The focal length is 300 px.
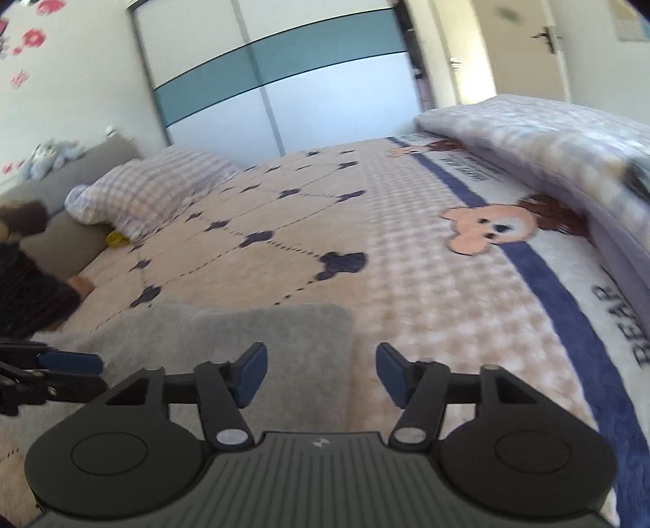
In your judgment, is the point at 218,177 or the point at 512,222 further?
the point at 218,177

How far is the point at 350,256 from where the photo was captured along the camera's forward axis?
35.3 centimetres

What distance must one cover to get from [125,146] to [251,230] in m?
1.16

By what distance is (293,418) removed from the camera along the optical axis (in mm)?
171

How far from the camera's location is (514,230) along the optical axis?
0.949 feet

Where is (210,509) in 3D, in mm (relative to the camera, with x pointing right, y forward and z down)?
(-18, 36, 38)

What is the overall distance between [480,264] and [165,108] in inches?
83.24

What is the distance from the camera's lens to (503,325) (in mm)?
195

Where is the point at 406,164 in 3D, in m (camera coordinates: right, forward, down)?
(0.213, 0.685, -0.272)

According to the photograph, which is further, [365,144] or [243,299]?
[365,144]

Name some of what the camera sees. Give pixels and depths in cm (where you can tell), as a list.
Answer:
- beige quilted bedspread (284, 227): 51.3 cm
- grey headboard (61, 210)
- folded pale lilac duvet (568, 154)
- lilac checked pillow (158, 190): 87.1 cm
- teal band (286, 55)

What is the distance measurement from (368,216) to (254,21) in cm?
170.8

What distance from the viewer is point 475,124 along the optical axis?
541 millimetres

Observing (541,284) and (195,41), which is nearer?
(541,284)

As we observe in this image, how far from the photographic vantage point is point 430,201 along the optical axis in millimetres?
435

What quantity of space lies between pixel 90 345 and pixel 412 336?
1.193 ft

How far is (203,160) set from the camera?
1.18 m

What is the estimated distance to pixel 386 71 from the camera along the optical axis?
1408 millimetres
